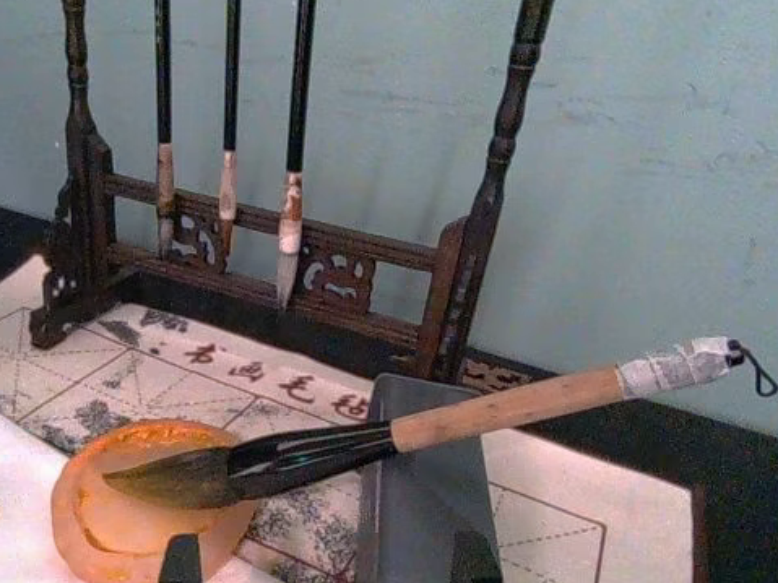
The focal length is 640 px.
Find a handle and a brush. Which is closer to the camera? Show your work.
Handle: pixel (694, 362), depth ≈ 20.1 cm
Brush: pixel (272, 465), depth ≈ 26.1 cm
Depths: 20.1 < 26.1
Closer: handle
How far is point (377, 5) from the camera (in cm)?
40.5
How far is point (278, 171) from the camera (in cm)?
49.0
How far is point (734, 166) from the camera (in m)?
0.354
